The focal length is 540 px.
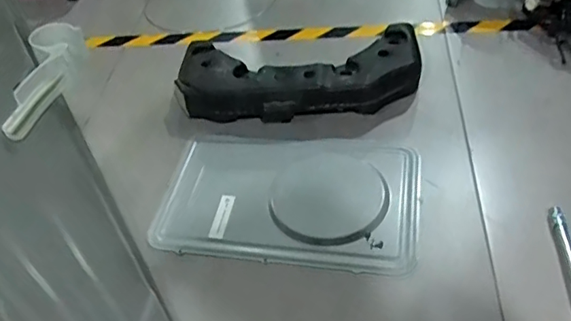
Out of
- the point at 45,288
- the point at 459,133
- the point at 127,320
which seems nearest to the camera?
the point at 45,288

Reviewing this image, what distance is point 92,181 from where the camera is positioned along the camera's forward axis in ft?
1.147

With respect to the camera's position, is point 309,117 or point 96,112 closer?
point 309,117

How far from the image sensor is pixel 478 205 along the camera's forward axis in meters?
0.933

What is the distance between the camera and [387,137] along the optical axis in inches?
40.85

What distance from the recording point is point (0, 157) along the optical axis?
0.253 m

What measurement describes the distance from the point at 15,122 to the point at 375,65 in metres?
0.903

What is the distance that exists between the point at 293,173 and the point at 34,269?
2.419 ft

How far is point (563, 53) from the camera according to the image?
3.726 feet

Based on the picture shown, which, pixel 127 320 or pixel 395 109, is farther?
pixel 395 109

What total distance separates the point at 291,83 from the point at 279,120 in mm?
79

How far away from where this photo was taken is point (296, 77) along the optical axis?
1077 mm

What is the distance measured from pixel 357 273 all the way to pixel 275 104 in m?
0.392

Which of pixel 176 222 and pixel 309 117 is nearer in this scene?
pixel 176 222

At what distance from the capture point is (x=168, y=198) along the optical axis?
0.992m

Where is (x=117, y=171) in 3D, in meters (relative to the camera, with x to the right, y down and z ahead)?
(-0.354, 0.024, 1.137)

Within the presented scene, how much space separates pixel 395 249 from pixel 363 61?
411mm

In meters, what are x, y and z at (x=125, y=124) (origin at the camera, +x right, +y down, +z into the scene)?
(-0.351, -0.078, 1.187)

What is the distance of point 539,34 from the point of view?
3.987 ft

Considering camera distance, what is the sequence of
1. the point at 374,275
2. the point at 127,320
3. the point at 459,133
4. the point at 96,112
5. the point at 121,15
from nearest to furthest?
the point at 127,320, the point at 374,275, the point at 459,133, the point at 96,112, the point at 121,15

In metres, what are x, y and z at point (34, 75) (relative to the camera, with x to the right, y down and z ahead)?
(-0.126, -0.043, 0.271)

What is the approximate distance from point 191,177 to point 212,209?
2.88 inches

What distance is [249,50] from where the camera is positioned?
4.324 feet
